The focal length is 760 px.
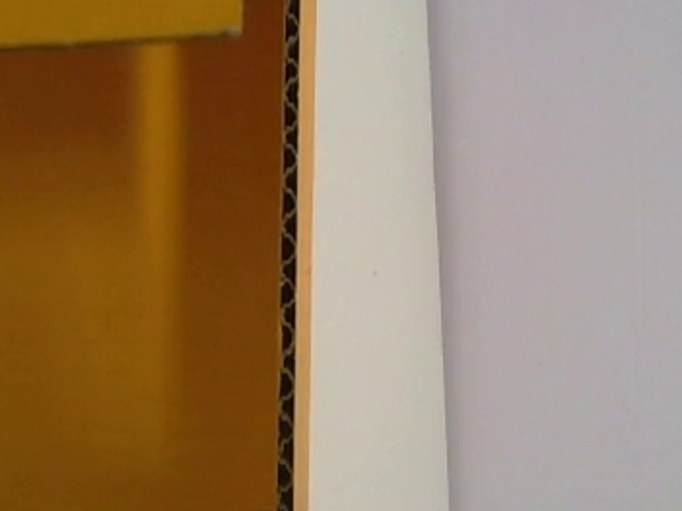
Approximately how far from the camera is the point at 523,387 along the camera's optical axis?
0.487 meters

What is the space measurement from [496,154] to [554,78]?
2.19 inches

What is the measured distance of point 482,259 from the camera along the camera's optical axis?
1.612ft

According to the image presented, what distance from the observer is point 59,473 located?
0.407 ft

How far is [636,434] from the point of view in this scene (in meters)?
0.456

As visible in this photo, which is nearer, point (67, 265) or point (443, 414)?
point (67, 265)

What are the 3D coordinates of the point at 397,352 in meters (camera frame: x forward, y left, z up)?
(0.430, -0.031, -0.055)

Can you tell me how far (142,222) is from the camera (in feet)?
0.418

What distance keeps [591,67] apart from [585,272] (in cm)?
12.0

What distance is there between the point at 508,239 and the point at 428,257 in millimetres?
50

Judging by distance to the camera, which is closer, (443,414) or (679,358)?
(679,358)

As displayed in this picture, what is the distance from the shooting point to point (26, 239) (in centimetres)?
12.6

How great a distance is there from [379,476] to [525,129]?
0.739 ft

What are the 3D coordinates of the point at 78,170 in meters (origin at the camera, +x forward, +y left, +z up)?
(0.127, 0.045, 0.015)

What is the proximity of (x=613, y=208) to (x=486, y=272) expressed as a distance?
3.36 inches

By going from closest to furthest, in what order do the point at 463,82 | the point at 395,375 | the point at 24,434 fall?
the point at 24,434 → the point at 395,375 → the point at 463,82

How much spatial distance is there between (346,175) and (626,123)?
0.589 ft

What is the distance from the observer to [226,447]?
4.86 inches

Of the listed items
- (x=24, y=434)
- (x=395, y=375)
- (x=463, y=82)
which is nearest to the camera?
(x=24, y=434)

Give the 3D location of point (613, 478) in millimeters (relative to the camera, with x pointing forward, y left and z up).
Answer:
(465, -164, -135)

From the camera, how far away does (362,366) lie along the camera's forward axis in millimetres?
385

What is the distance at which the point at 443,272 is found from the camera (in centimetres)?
50.4
